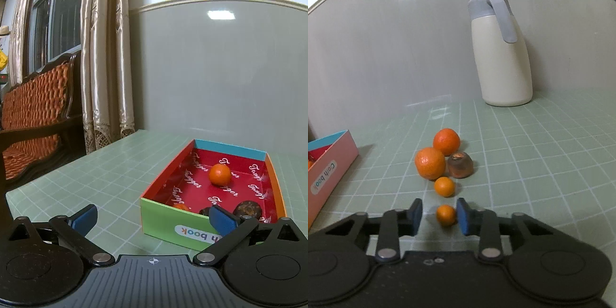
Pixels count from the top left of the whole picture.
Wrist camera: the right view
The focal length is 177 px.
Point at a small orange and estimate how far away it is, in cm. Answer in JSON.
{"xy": [445, 214], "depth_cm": 14.5}
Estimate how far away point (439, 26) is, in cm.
37.5
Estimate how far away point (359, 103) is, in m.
0.539
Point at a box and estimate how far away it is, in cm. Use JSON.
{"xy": [314, 180], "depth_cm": 20.8}
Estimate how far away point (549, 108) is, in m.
0.304
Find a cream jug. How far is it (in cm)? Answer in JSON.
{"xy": [503, 59], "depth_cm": 29.3}
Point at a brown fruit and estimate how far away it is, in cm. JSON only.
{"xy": [459, 165], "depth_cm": 19.1}
